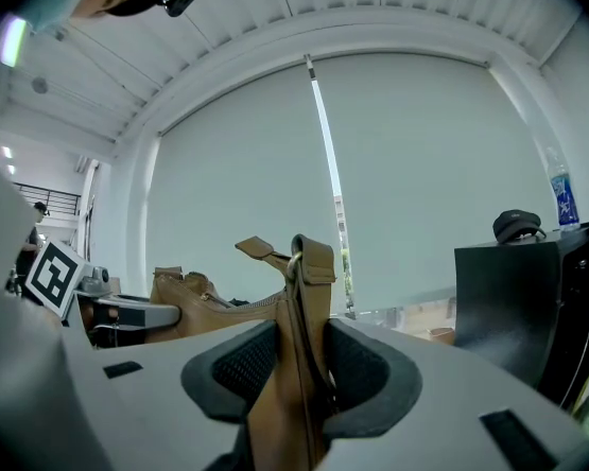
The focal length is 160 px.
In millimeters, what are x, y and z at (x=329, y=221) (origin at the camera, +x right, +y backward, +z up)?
(178, -801, 74)

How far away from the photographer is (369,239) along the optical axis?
711 mm

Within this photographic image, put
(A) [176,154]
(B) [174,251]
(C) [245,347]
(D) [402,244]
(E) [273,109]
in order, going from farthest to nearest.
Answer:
(A) [176,154] > (B) [174,251] > (E) [273,109] > (D) [402,244] > (C) [245,347]

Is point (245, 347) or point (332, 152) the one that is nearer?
point (245, 347)

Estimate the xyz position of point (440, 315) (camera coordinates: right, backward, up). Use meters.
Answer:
(0.984, -0.766, -0.545)

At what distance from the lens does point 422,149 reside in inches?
25.83

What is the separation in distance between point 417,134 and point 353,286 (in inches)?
36.19

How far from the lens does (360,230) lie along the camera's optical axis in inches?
28.68

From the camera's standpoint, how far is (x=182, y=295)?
0.532ft

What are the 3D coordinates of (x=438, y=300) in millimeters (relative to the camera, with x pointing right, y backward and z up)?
(702, -577, -320)

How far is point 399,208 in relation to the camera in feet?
2.23

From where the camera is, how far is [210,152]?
42.59 inches

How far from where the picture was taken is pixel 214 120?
1115 millimetres

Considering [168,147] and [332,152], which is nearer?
[332,152]

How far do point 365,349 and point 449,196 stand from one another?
96.2 cm

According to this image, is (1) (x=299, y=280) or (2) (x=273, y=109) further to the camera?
(2) (x=273, y=109)

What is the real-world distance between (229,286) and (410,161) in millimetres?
1260

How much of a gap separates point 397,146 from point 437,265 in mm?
650

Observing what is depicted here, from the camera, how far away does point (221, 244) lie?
97.8cm

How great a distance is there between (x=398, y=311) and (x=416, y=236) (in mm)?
536

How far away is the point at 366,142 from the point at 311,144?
0.31 meters

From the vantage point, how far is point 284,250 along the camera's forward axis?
0.86 metres

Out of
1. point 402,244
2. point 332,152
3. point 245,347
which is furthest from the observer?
point 332,152
